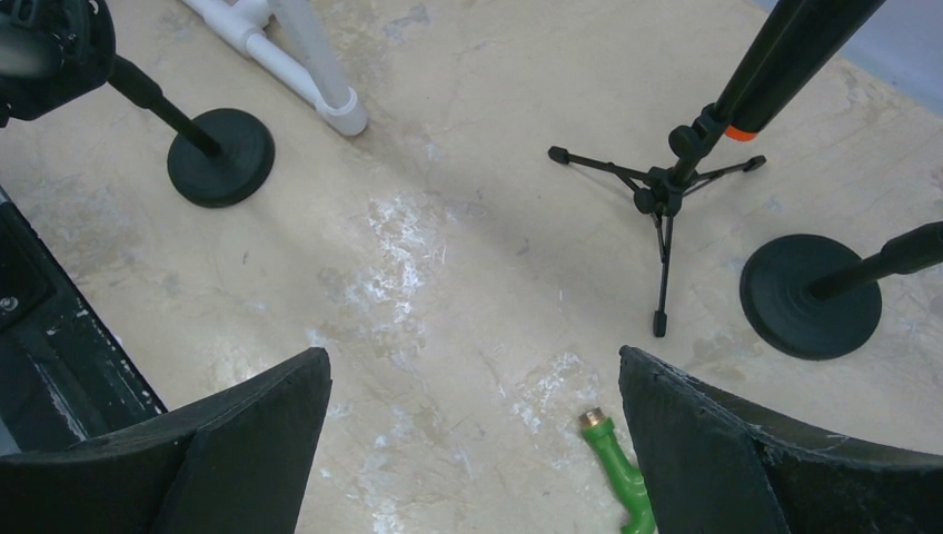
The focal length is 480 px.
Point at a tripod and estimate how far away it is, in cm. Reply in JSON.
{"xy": [810, 27], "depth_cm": 26.1}
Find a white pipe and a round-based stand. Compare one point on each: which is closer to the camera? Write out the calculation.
White pipe: at (227, 25), depth ≈ 51.4 cm
Round-based stand: at (816, 328), depth ≈ 39.5 cm
Compare the depths: 39.5 < 51.4
Closer: round-based stand
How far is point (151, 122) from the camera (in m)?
0.525
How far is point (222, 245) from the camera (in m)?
0.477
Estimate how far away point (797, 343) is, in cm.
39.5
